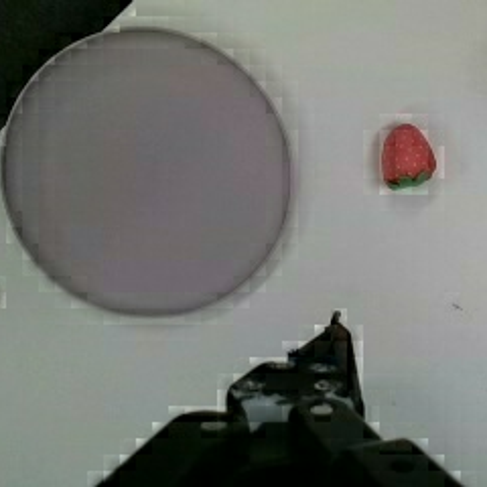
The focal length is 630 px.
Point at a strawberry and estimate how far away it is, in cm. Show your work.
Position in the image: (406, 155)
Endpoints: (404, 124), (409, 182)
Span in the image = √((409 - 404)² + (182 - 124)²) = 58 px
Physical span ≈ 4.9 cm
Depth = focal length × physical span / span in the image = 630 × 4.9 / 58 = 53.2 cm
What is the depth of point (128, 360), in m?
0.499
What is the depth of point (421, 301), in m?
0.512
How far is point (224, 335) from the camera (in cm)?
50.7
